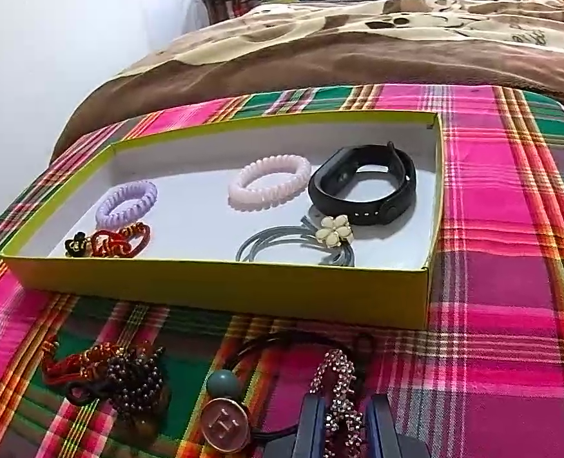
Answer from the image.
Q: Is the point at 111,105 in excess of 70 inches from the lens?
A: no
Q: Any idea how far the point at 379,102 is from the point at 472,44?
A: About 23 inches, straight-line.
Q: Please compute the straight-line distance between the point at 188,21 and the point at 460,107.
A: About 99 inches, straight-line.
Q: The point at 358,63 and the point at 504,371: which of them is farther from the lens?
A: The point at 358,63, by depth.
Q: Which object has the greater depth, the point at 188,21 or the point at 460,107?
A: The point at 188,21 is farther.
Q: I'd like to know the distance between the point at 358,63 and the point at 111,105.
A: Just about 22 inches.
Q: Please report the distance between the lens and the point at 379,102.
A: 14 inches.
